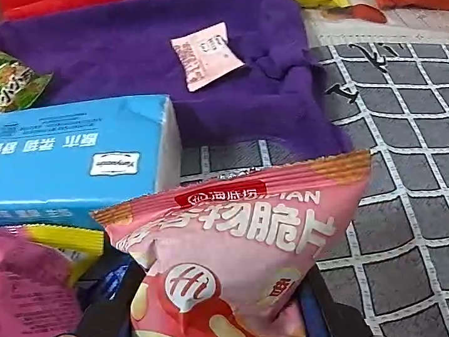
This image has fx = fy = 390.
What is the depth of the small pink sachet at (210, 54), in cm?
34.3
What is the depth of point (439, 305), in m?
0.18
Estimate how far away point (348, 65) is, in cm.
33.0
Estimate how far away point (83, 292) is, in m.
0.21
